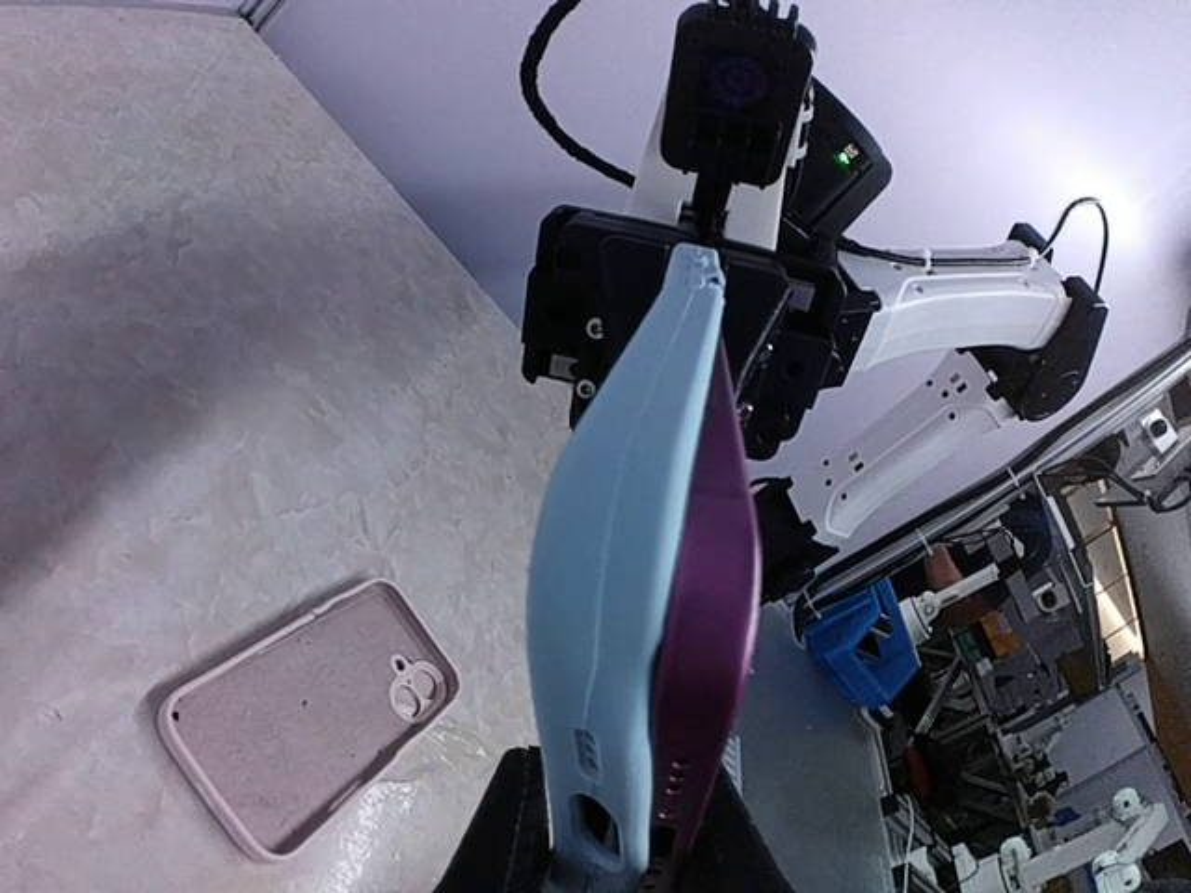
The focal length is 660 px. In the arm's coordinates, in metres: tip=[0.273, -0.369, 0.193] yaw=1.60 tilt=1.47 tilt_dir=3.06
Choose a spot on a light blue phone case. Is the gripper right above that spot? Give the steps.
Light blue phone case: at (615, 559)
Where the gripper would land: (197, 885)
Error right in the picture ≈ -0.040 m (measured parallel to the ground, though from here the point appears right of the landing spot)
Error up in the picture ≈ -0.007 m (measured parallel to the ground, though from here the point appears above the landing spot)
Picture right, in the arm's axes = (cos(yaw), sin(yaw)) = (cos(1.60), sin(1.60)) = (-0.029, 1.000)
Picture up, in the arm's axes = (-sin(yaw), cos(yaw)) = (-1.000, -0.029)
Move = error right × picture right + error up × picture up = -0.040 × (-0.029, 1.000) + (-0.007) × (-1.000, -0.029) = (0.008, -0.040) m
Goal = tip + move = (0.273, -0.369) + (0.008, -0.040) = (0.281, -0.409) m
Length of the move = √(0.008² + (-0.040)²) = 0.041 m
Lined up (within 0.02 m)? 0.041 ≥ 0.02, so no
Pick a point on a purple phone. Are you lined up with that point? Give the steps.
Purple phone: at (717, 559)
Where the gripper would land: (197, 885)
Error right in the picture ≈ -0.034 m (measured parallel to the ground, though from here the point appears right of the landing spot)
Error up in the picture ≈ -0.006 m (measured parallel to the ground, though from here the point appears above the landing spot)
Picture right, in the arm's axes = (cos(yaw), sin(yaw)) = (cos(1.60), sin(1.60)) = (-0.029, 1.000)
Picture up, in the arm's axes = (-sin(yaw), cos(yaw)) = (-1.000, -0.029)
Move = error right × picture right + error up × picture up = -0.034 × (-0.029, 1.000) + (-0.006) × (-1.000, -0.029) = (0.007, -0.034) m
Goal = tip + move = (0.273, -0.369) + (0.007, -0.034) = (0.280, -0.403) m
Length of the move = √(0.007² + (-0.034)²) = 0.035 m
Lined up (within 0.02 m)? 0.035 ≥ 0.02, so no
